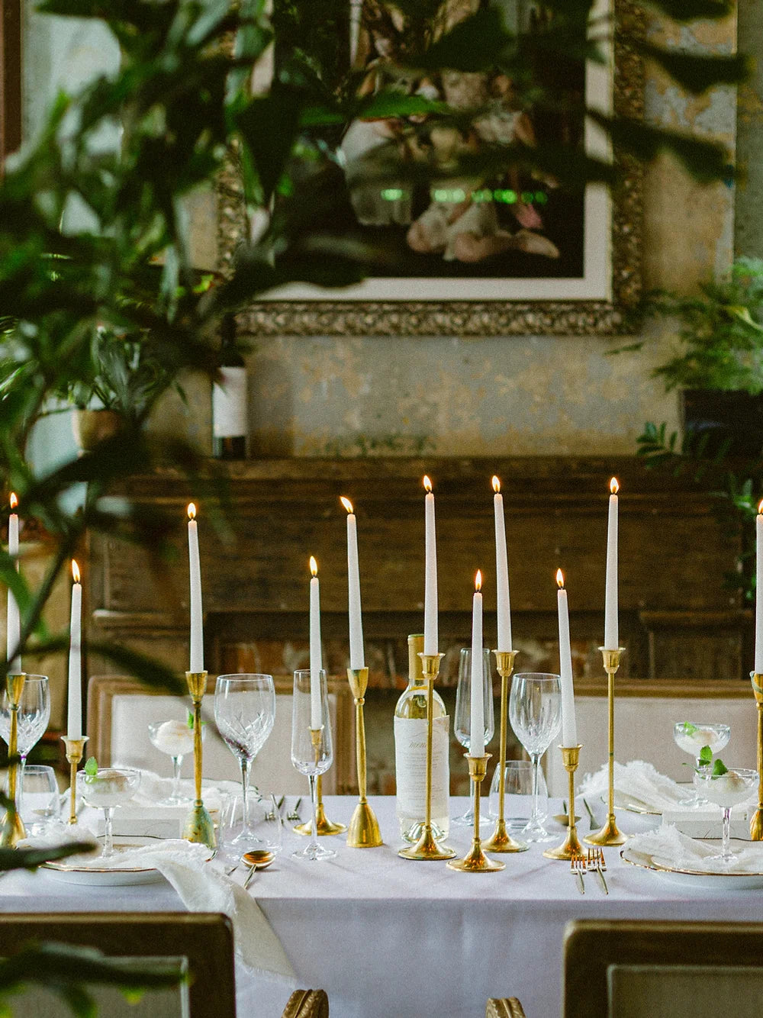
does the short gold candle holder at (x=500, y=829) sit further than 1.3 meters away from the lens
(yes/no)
Yes.
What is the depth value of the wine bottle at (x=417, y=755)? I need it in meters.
2.508 meters.
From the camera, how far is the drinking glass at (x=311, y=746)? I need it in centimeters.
253.5 centimeters.
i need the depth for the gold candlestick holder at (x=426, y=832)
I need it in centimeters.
245.2 centimeters.
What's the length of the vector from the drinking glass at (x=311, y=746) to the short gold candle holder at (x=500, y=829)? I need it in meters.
0.297 meters.
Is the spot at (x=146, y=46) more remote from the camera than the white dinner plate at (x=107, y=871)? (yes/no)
No.
